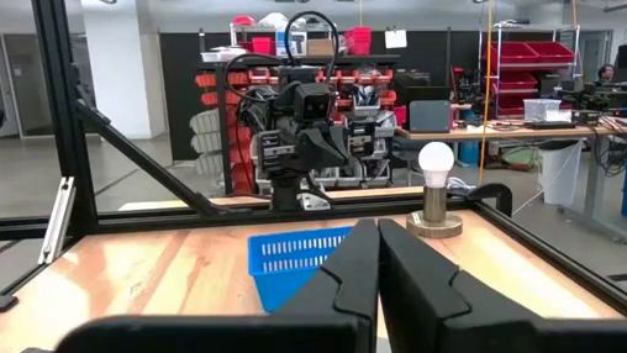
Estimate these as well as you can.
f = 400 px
Operator: Please verify whether the lens is less than 800 centimeters from pixel (248, 1).
Robot: yep
Operator: Please verify whether the lens is less than 400 centimeters from pixel (575, 249).
Robot: yep
Operator: Please verify whether the lens is less than 480 centimeters from pixel (553, 209).
Robot: yep
